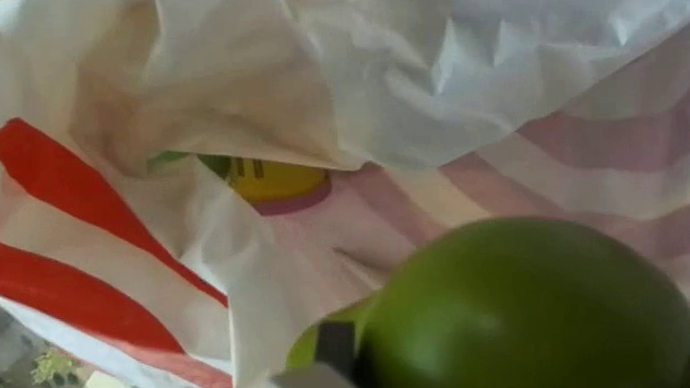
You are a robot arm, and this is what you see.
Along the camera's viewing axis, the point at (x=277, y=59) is 0.288 m out.
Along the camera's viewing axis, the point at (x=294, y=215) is 0.376 m out.
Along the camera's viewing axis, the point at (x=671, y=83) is 0.299 m out.
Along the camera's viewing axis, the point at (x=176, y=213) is 0.304 m out.
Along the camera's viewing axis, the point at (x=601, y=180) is 0.333 m out.
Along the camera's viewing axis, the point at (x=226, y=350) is 0.286 m out.
